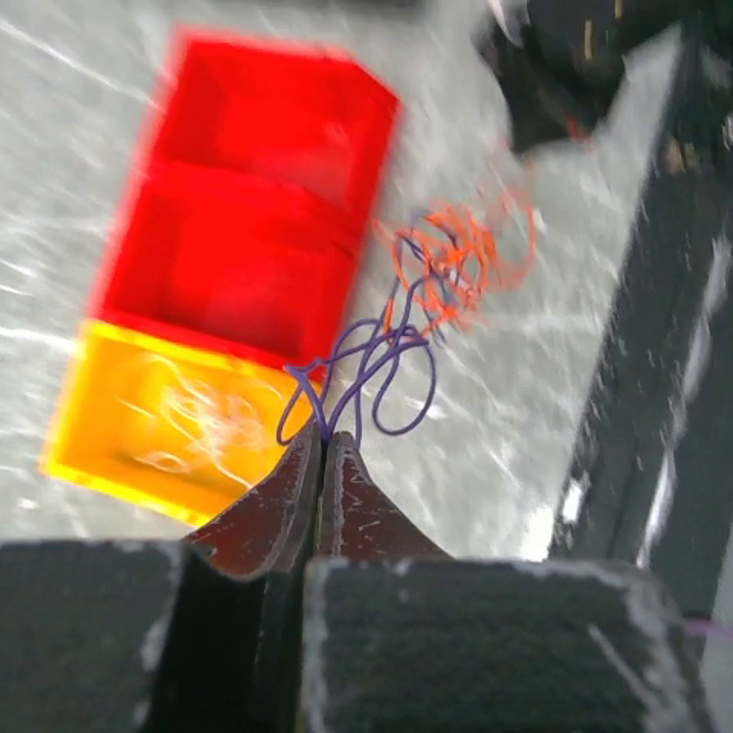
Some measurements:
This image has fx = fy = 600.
teleop here, will the red tray fit between the pads at 30 cm open? Answer in JSON.
Answer: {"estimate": true}
